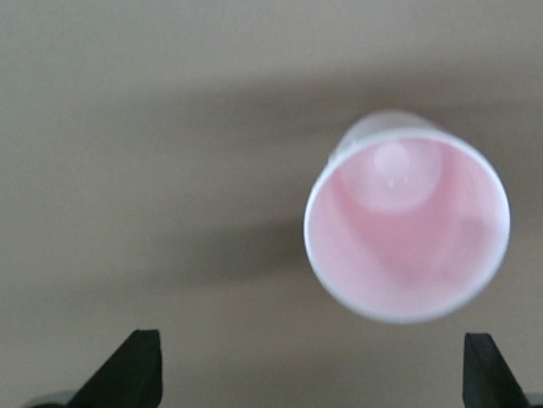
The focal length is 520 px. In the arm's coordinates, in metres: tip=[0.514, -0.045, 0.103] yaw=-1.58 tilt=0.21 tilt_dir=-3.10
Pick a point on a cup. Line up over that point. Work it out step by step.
Cup: at (405, 224)
Where the gripper would land: (324, 204)
Offset right in the picture ≈ 0.041 m
Offset up in the picture ≈ -0.008 m
Picture right, in the arm's axes = (cos(yaw), sin(yaw)) = (cos(-1.58), sin(-1.58)) = (-0.009, -1.000)
Picture up, in the arm's axes = (-sin(yaw), cos(yaw)) = (1.000, -0.009)
Move = offset right · picture right + offset up · picture up = 0.041 · (-0.009, -1.000) + (-0.008) · (1.000, -0.009) = (-0.008, -0.041) m
New position = tip + move = (0.514, -0.045) + (-0.008, -0.041) = (0.506, -0.086) m
Length of the move = √((-0.008)² + (-0.041)²) = 0.042 m
Lined up before the move (within 0.02 m)? 0.042 ≥ 0.02, so no
